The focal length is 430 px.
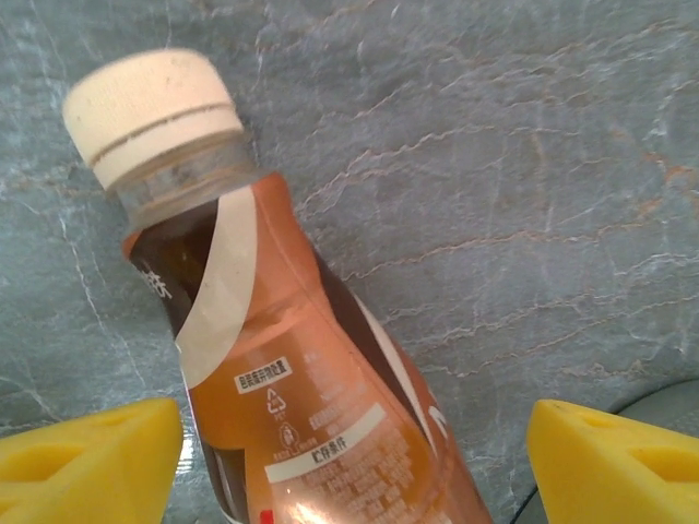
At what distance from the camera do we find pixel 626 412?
186 millimetres

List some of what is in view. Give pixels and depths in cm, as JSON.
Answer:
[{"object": "brown-orange bottle", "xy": [317, 382], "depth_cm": 8.2}]

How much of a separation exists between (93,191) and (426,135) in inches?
3.60

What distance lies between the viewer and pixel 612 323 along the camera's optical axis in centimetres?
17.4

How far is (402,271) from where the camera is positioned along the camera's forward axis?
0.137m

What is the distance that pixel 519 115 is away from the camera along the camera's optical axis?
0.449ft

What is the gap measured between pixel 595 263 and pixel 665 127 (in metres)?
0.057

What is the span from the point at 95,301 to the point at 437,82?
0.112m

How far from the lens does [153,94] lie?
77 millimetres

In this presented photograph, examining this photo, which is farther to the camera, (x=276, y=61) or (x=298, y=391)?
(x=276, y=61)

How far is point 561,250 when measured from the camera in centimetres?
15.6

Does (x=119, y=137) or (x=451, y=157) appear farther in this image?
(x=451, y=157)

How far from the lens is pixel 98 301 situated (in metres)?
0.110

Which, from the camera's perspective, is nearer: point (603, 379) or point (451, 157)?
point (451, 157)

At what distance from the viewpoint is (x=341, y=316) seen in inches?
3.52

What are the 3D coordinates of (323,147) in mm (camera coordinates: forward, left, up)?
(119, 8, 31)

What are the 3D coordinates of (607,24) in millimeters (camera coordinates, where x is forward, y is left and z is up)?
(140, -84, 77)
